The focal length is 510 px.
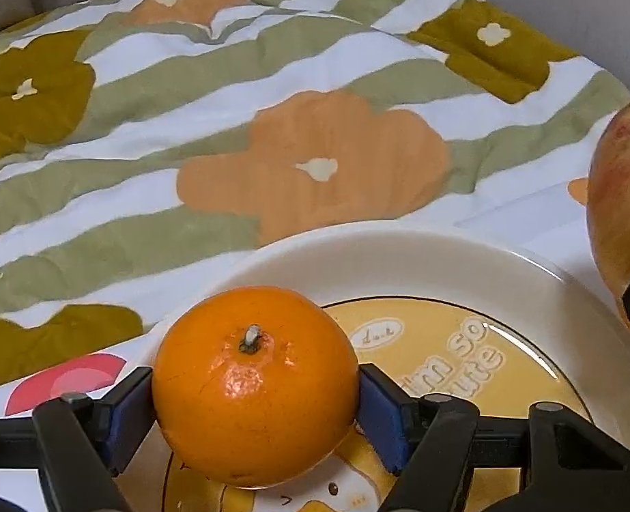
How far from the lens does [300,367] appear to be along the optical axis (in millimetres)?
126

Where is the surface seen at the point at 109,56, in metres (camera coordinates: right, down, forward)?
(-0.270, -0.271, 0.607)

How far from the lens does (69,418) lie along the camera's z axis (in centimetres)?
9.0

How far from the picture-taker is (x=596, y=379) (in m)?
0.169

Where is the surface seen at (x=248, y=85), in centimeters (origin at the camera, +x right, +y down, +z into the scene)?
(-7.8, -20.8, 59.3)

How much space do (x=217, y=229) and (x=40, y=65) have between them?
0.436 metres

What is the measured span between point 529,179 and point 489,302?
35.5cm

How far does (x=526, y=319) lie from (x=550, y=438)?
4.44 inches

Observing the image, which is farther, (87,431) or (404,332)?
(404,332)

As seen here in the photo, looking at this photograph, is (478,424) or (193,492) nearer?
(478,424)

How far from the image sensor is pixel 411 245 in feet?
0.657

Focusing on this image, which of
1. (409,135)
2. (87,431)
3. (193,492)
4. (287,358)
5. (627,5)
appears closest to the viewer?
(87,431)

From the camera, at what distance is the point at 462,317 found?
19.9cm

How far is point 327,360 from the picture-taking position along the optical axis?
0.131 metres

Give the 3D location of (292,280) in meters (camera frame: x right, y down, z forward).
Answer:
(-0.009, 0.009, 0.197)

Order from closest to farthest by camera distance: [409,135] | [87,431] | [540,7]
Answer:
[87,431]
[409,135]
[540,7]

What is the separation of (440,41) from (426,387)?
643mm

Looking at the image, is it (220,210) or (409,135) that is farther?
(409,135)

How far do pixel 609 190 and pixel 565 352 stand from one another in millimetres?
82

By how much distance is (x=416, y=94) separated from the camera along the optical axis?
1.884 feet

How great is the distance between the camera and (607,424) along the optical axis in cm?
16.1

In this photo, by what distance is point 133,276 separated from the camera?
1.482 ft

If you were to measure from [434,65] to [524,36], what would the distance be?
167 mm
